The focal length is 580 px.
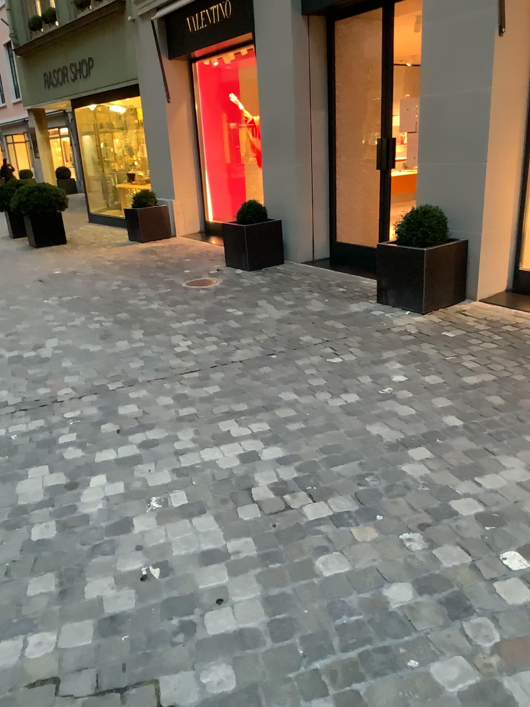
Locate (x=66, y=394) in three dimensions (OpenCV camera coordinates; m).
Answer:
(-1.17, 0.29, 3.48)

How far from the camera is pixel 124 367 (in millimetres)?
3840

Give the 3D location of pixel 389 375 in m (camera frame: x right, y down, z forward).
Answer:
(0.73, 0.17, 3.42)

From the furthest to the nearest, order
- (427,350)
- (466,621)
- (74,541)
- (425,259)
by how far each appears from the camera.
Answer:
(425,259) → (427,350) → (74,541) → (466,621)

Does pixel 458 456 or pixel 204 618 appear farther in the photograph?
pixel 458 456

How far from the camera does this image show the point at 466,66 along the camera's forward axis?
439 centimetres

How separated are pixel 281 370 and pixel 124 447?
1.18 meters

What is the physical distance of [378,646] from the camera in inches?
62.8

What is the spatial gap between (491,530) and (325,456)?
0.78m

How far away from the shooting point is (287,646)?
5.31ft

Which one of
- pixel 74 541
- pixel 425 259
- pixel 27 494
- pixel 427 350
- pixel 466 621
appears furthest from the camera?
pixel 425 259

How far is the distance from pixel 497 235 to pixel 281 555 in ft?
11.6

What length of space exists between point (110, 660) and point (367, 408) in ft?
5.85

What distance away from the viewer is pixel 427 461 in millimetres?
2482

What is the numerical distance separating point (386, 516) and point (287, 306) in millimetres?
2971

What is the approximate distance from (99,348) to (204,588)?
2717 mm

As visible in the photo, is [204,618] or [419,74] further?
[419,74]

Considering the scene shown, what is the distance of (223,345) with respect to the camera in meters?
4.12

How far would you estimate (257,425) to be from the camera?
114 inches

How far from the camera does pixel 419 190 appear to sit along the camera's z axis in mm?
4945

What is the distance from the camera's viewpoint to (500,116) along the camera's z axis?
4359 millimetres

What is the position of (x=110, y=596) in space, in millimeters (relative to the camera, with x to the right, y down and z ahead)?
(-482, 787, 1837)

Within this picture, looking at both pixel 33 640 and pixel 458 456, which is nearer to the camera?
pixel 33 640
